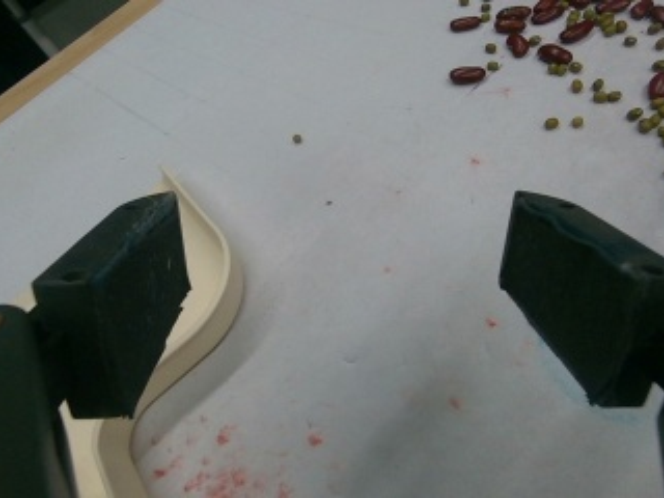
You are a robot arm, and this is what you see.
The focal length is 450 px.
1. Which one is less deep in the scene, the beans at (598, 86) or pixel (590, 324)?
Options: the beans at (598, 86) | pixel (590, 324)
pixel (590, 324)
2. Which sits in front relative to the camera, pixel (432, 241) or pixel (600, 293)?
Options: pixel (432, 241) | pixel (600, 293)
pixel (600, 293)
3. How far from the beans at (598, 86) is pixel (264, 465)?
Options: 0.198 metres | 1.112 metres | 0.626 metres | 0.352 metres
0.198 metres
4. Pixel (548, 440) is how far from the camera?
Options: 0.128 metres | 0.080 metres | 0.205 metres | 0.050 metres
0.128 metres
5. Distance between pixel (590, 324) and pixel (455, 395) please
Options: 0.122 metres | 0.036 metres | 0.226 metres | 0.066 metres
0.066 metres
